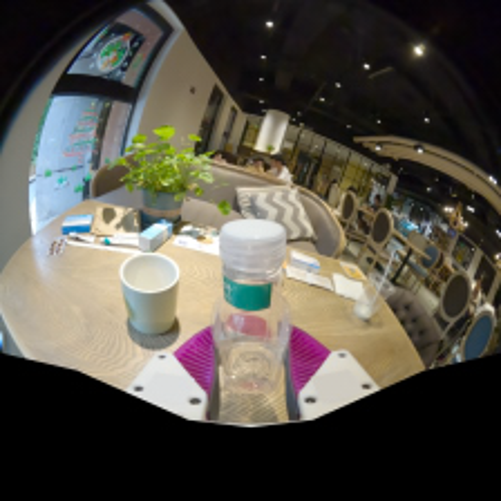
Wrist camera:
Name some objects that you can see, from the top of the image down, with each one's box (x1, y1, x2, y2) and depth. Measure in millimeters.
- green potted plant: [110, 125, 230, 224], 438 mm
- beige sofa: [92, 163, 347, 257], 1253 mm
- patterned grey cushion: [235, 186, 291, 219], 1389 mm
- patterned grey cushion: [250, 190, 315, 242], 1307 mm
- round back chair: [340, 192, 358, 226], 2680 mm
- round back chair: [367, 208, 394, 250], 2044 mm
- blue and white box: [139, 219, 172, 253], 432 mm
- clear glass with straw: [353, 250, 396, 320], 398 mm
- white cup: [121, 253, 179, 335], 275 mm

